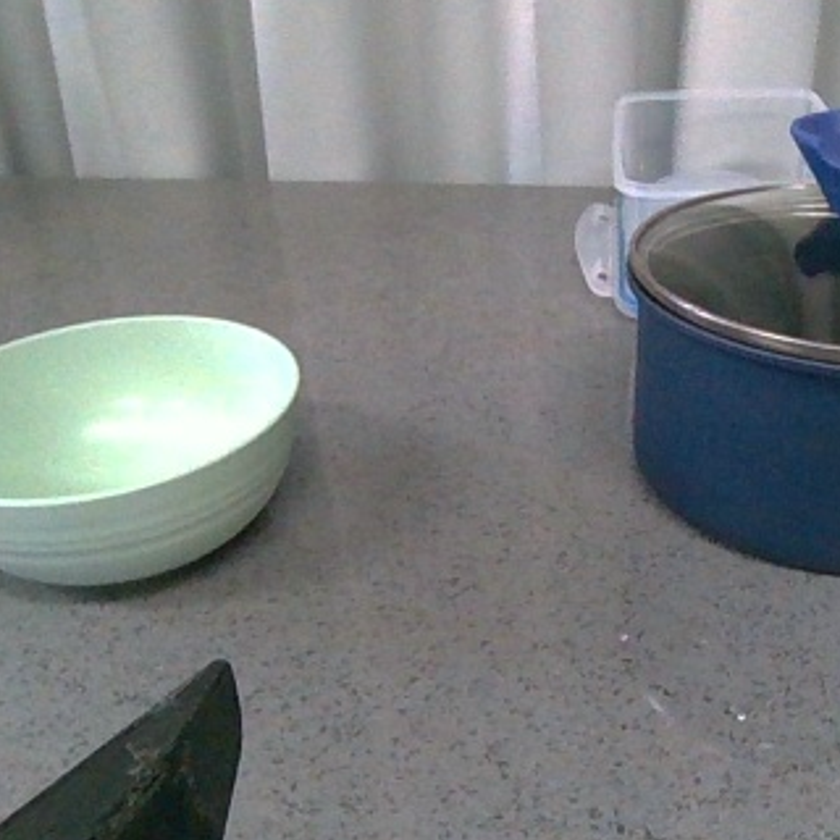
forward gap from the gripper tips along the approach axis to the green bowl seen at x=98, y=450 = 11.4 in
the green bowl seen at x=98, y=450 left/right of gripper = left
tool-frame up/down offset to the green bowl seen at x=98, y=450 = down by 5.5 in
